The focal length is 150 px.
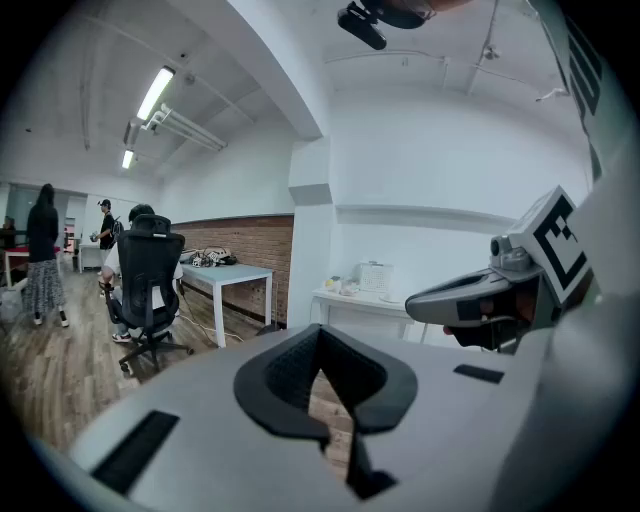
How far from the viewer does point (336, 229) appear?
144.8 centimetres

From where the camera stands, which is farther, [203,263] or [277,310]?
[277,310]

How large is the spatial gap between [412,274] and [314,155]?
1415 millimetres

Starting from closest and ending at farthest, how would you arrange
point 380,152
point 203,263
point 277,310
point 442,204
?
1. point 442,204
2. point 380,152
3. point 203,263
4. point 277,310

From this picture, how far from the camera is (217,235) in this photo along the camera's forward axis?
2.131 metres

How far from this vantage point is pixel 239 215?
1.810 metres

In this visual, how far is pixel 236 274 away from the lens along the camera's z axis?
1339mm

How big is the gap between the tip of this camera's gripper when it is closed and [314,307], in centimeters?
93.9

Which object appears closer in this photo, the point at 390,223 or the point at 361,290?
the point at 361,290

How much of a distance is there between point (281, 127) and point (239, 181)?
0.928 metres

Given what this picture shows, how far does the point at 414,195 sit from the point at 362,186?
1.522ft

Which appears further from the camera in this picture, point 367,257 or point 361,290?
point 367,257

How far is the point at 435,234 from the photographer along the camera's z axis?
3.900 ft

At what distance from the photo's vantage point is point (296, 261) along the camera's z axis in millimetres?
1453

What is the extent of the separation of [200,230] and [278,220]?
1753mm

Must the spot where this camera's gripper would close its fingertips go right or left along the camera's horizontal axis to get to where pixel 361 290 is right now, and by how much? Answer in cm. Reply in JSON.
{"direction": "right", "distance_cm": 30.6}

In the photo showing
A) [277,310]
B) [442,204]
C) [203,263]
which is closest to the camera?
[442,204]

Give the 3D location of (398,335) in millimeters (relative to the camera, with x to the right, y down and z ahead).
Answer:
(728, 748, 1196)

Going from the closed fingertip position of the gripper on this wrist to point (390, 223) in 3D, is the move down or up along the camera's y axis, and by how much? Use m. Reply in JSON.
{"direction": "up", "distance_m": 0.341}

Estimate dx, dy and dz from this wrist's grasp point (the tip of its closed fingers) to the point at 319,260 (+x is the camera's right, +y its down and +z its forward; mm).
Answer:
(-3, 6, 1263)

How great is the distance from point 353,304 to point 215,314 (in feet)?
3.719

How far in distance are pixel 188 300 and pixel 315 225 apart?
239.3 cm

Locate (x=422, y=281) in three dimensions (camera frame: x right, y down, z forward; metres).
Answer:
(0.952, 0.253, 1.225)

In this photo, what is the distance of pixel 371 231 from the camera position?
4.570ft

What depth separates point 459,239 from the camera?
3.619 feet

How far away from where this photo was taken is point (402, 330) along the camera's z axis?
1.138 metres

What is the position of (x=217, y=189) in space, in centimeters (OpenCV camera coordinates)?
(-158.2, -101.0, 200.3)
